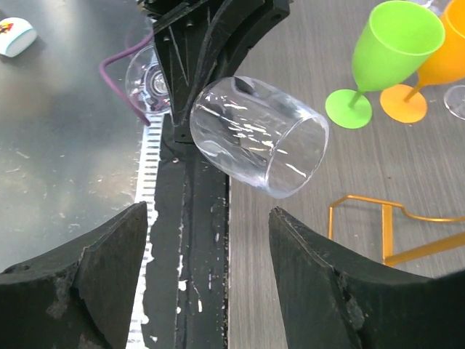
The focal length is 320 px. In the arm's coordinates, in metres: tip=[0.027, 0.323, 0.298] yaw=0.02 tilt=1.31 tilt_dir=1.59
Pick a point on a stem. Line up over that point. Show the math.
Stem: pixel (354, 99)
Where the gripper would land: (210, 278)
Gap right in the picture ≈ 0.222 m
Gap up in the picture ≈ 0.260 m
Picture right, in the arm's axes = (cos(yaw), sin(yaw)) = (cos(0.02), sin(0.02)) = (1.000, 0.020)
Picture up, in the arm's axes = (-sin(yaw), cos(yaw)) = (-0.020, 1.000)
Move = gap right × picture right + gap up × picture up = 0.222 × (1.000, 0.020) + 0.260 × (-0.020, 1.000) = (0.217, 0.264) m
New position = tip + move = (0.027, 0.323) + (0.217, 0.264) = (0.244, 0.587) m
Distance to move = √(0.217² + 0.264²) = 0.342 m
Lined up before moving (within 0.02 m)? 0.342 ≥ 0.02, so no
